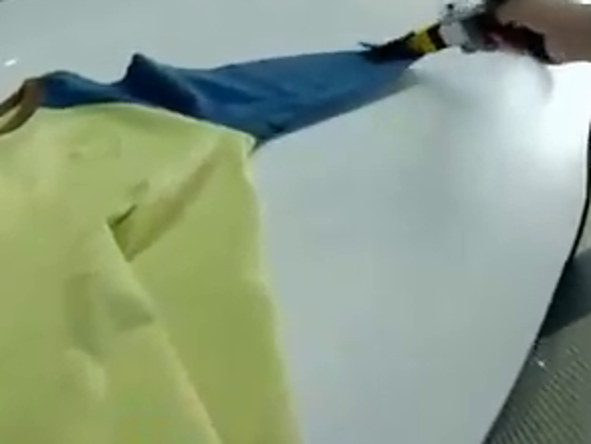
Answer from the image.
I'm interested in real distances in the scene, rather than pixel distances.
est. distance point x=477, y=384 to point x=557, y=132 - 37.8 centimetres
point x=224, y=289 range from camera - 19.2 centimetres
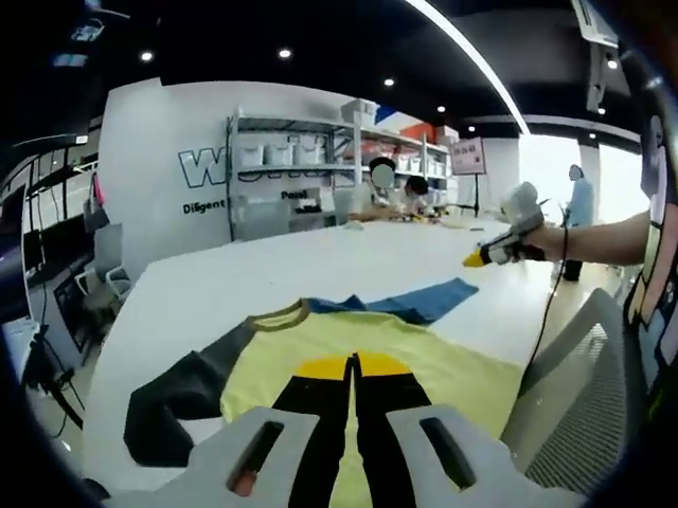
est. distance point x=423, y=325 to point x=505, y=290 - 29.8 centimetres
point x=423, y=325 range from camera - 38.7 centimetres
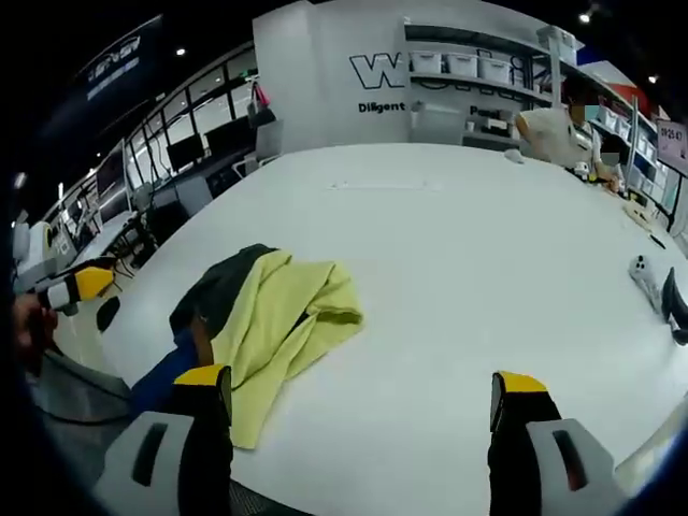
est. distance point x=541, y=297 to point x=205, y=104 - 483.0 centimetres
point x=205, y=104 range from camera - 259.7 centimetres
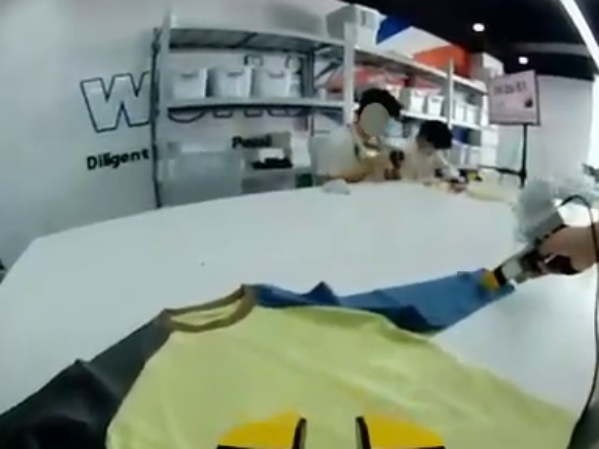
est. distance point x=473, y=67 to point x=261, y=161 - 422.5 centimetres
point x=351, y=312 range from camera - 38.8 centimetres
